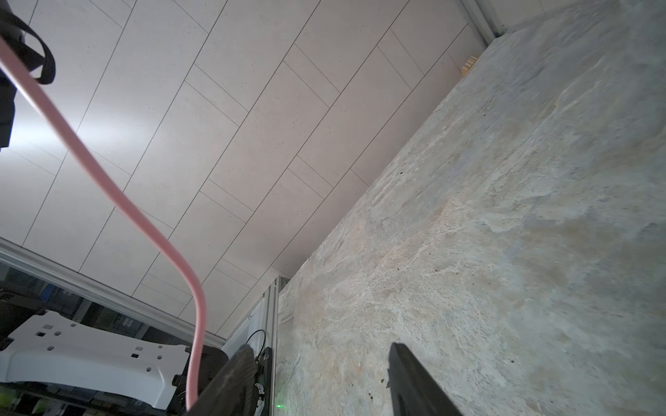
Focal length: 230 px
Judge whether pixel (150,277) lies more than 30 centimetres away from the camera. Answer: yes
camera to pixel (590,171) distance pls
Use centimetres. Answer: 21.1 centimetres
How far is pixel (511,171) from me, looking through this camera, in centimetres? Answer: 27.2 centimetres
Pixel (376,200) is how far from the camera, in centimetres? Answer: 48.0 centimetres
